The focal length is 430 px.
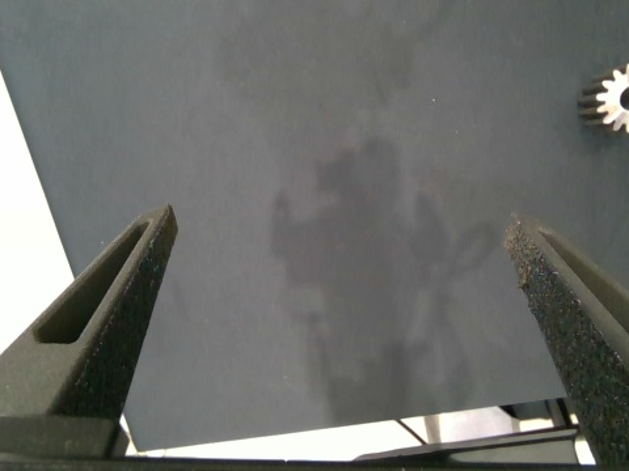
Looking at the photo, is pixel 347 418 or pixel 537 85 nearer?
pixel 537 85

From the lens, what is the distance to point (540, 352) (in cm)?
34.1

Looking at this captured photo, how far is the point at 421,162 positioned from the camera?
1.046 ft

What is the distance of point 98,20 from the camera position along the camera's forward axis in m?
0.316

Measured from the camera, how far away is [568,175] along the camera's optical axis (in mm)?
311

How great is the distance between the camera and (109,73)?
1.064 feet

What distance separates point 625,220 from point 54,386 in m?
0.367

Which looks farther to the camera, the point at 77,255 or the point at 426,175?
the point at 77,255

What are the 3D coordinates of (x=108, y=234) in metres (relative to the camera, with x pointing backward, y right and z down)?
(-0.353, -0.174, -0.001)

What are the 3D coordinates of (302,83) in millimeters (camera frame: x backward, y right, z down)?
(-314, -9, -113)

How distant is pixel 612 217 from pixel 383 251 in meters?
0.168

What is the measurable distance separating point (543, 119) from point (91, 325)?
1.051ft

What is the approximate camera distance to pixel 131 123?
33.1 centimetres

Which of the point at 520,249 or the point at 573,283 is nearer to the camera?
the point at 573,283

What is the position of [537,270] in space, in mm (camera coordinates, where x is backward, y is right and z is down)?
(-107, 56, 9)

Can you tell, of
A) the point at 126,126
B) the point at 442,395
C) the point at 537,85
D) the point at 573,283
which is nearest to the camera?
the point at 573,283

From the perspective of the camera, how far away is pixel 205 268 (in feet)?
1.157

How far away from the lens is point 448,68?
30.2cm

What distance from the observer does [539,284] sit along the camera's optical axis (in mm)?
107

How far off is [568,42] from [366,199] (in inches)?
6.83

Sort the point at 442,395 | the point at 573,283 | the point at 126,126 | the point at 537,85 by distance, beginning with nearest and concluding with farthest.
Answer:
the point at 573,283 < the point at 537,85 < the point at 126,126 < the point at 442,395

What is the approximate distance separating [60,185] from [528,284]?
359 mm

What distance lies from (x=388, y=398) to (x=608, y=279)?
11.62 inches
